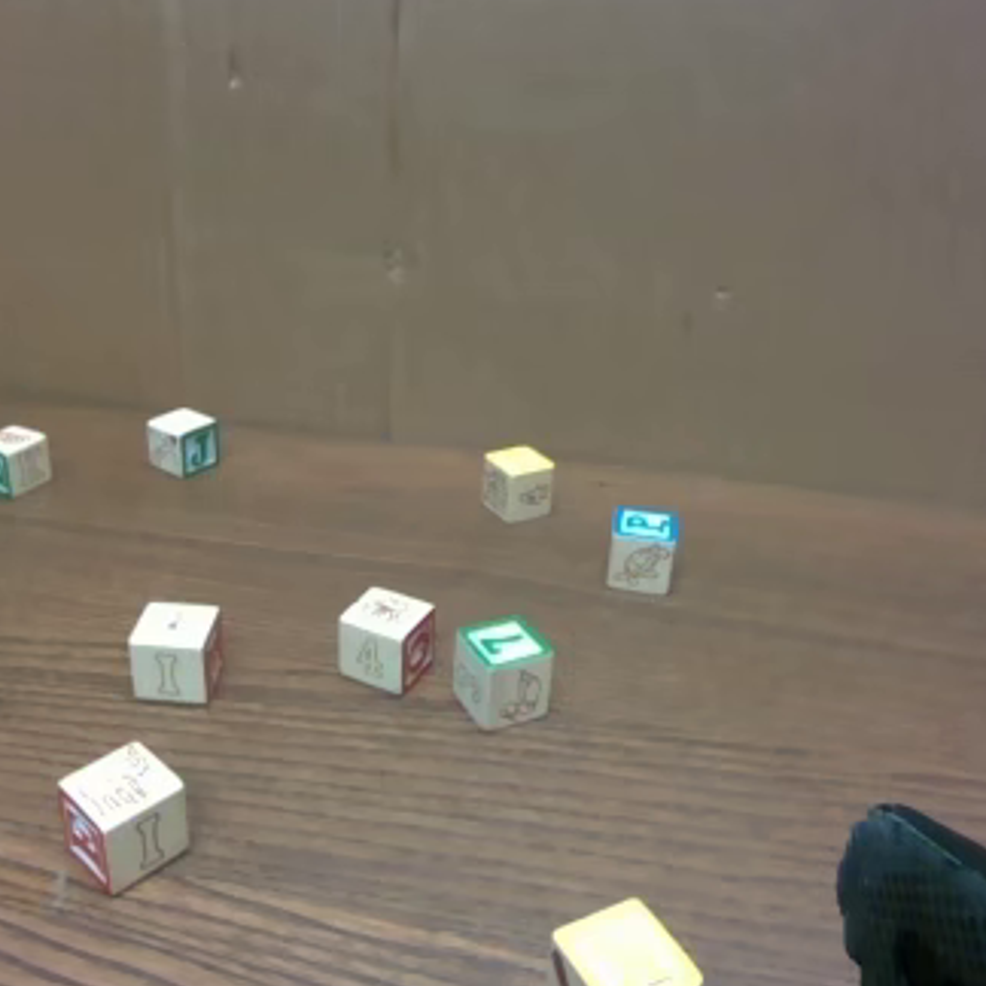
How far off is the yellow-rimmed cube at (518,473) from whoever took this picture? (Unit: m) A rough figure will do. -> Roughly 0.53 m.
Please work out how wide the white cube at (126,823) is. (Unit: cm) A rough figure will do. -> Roughly 4 cm.
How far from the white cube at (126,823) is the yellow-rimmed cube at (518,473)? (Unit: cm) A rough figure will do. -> Roughly 29 cm.
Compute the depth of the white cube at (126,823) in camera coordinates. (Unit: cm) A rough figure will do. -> Roughly 31 cm.
